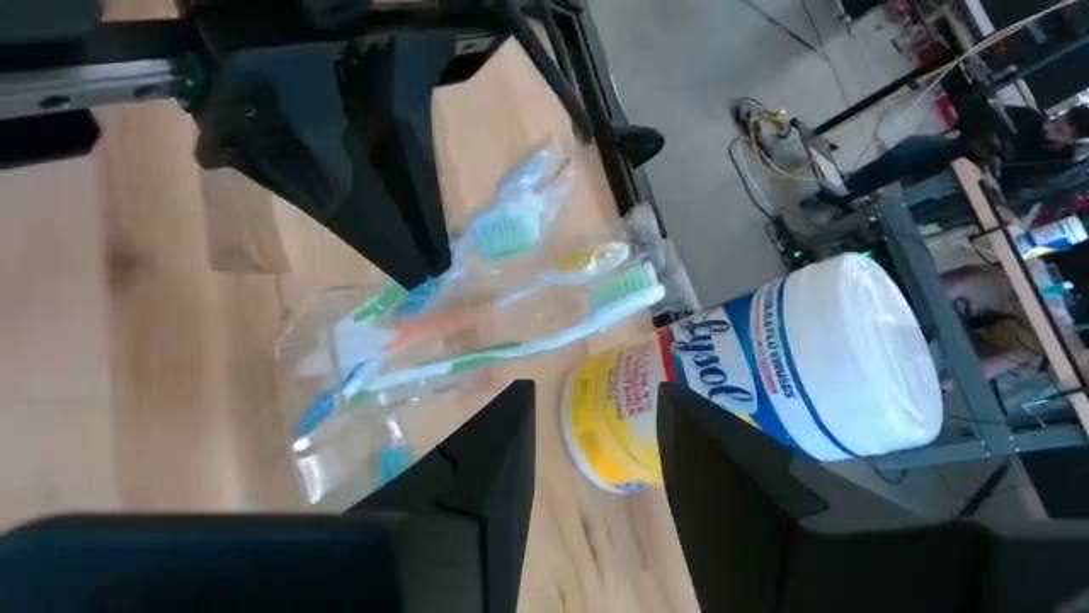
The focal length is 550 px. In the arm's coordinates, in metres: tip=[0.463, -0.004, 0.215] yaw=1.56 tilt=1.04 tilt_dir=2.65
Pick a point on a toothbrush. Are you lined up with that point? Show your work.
Toothbrush: at (633, 290)
Going straight down, the gripper lands at: (277, 526)
Gap right in the picture ~ 0.066 m
Gap up in the picture ~ 0.073 m
Picture right, in the arm's axes = (cos(yaw), sin(yaw)) = (cos(1.56), sin(1.56)) = (0.011, 1.000)
Picture up, in the arm's axes = (-sin(yaw), cos(yaw)) = (-1.000, 0.011)
Move = gap right * picture right + gap up * picture up = 0.066 * (0.011, 1.000) + 0.073 * (-1.000, 0.011) = (-0.072, 0.067) m
Goal = tip + move = (0.463, -0.004) + (-0.072, 0.067) = (0.391, 0.063) m
Length of the move = sqrt((-0.072)**2 + 0.067**2) = 0.098 m
Lined up (within 0.02 m)? 0.098 >= 0.02, so no
